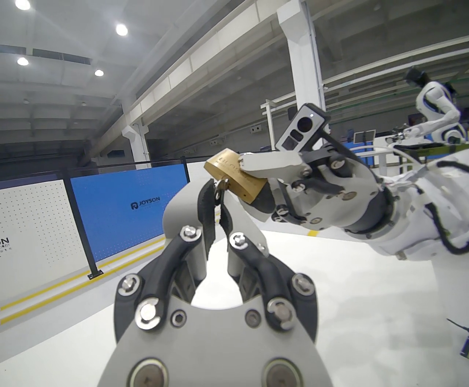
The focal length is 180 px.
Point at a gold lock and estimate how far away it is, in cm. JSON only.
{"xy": [224, 165], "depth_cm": 13.7}
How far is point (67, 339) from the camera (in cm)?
32.6
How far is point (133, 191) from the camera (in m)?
2.118
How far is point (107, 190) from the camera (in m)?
1.912
